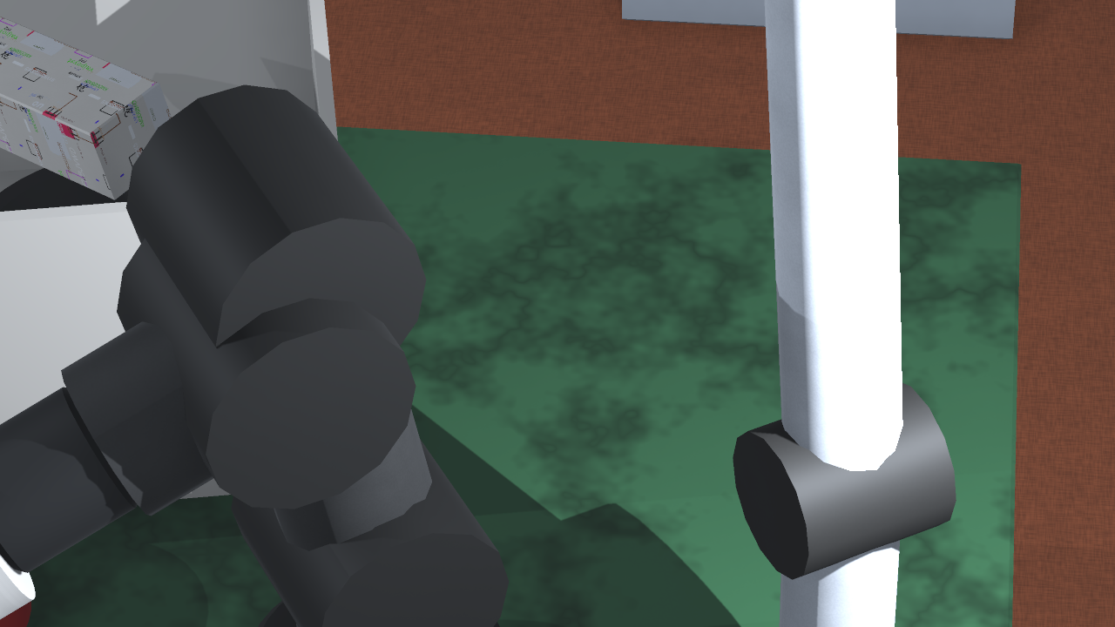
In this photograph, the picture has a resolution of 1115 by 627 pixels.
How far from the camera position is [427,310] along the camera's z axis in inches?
68.79

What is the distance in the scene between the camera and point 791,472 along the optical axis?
1.36 metres

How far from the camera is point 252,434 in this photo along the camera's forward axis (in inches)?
52.08

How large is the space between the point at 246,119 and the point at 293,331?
9.3 centimetres

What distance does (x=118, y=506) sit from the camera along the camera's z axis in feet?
4.42

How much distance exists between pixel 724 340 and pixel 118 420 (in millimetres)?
466

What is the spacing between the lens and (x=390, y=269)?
4.369 feet

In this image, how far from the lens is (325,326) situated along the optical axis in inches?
51.55

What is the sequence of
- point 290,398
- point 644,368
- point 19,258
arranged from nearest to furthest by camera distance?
1. point 290,398
2. point 19,258
3. point 644,368

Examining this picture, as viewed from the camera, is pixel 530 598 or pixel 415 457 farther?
pixel 530 598

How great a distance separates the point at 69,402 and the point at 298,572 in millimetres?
145

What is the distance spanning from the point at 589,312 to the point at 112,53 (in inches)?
10.83

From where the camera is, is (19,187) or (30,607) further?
(19,187)

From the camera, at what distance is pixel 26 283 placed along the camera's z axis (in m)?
1.56

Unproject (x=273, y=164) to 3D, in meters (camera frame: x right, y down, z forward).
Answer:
(-0.106, -0.055, 1.330)

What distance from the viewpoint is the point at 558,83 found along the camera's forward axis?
325.1 centimetres

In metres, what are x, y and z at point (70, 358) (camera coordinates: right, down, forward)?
(-0.216, 0.020, 1.587)

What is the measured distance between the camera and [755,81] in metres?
3.25

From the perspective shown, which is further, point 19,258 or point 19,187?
point 19,187

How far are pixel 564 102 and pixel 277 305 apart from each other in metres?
1.93

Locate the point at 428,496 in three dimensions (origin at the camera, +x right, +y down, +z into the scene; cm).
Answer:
(-5.2, 7.4, 144.9)

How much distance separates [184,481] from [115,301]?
9.37 inches

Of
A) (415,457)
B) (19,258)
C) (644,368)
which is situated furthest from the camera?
(644,368)
